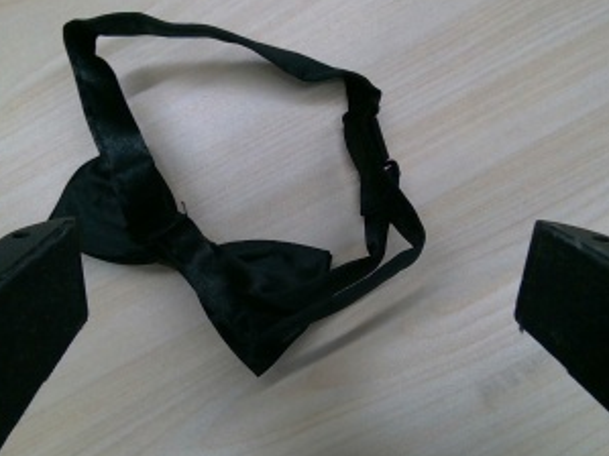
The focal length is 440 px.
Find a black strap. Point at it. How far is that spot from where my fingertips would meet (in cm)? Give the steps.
Where the fingertips would meet: pixel (310, 242), depth ≈ 11.2 cm
Black strap: pixel (269, 288), depth ≈ 14.6 cm
Ahead = object depth - fingertip depth = 14.6 - 11.2 = 3.4 cm
Right of the fingertips ≈ -1.0 cm
Down from the fingertips ≈ 1.6 cm
Total distance = √(ahead² + right² + down²) = √(3.4² + (-1.0)² + 1.6²) = 3.9 cm
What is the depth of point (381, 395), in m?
0.158
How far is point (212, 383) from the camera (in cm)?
16.1
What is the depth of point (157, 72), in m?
0.178
